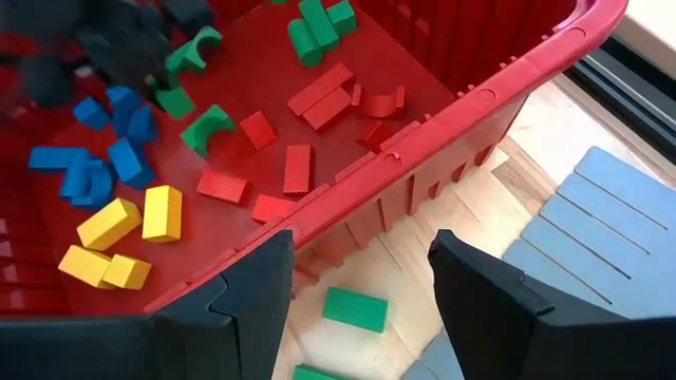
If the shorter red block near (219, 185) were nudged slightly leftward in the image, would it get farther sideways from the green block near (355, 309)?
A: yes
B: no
A
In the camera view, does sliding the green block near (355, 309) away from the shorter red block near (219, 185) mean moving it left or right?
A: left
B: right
B
